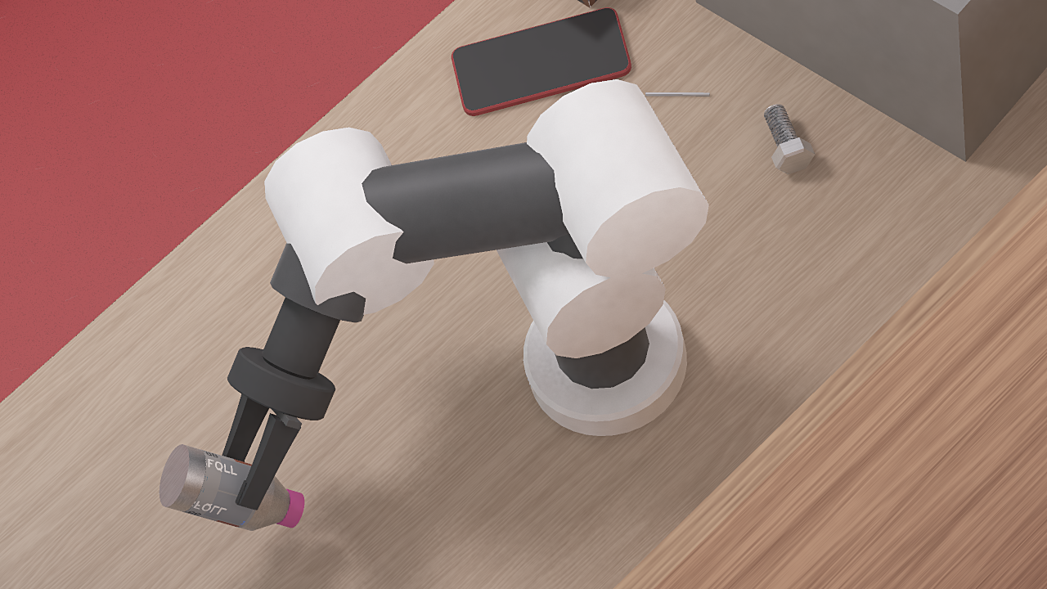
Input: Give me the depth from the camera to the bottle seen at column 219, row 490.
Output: Roughly 2.17 m.
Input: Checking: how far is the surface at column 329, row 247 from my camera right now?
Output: Roughly 2.11 m.
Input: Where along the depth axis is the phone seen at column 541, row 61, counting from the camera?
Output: Roughly 2.45 m.
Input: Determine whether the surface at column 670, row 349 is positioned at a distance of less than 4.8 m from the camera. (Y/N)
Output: Y.
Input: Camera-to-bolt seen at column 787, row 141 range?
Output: Roughly 2.34 m.
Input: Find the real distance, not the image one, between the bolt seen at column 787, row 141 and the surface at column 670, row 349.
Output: Roughly 0.22 m.
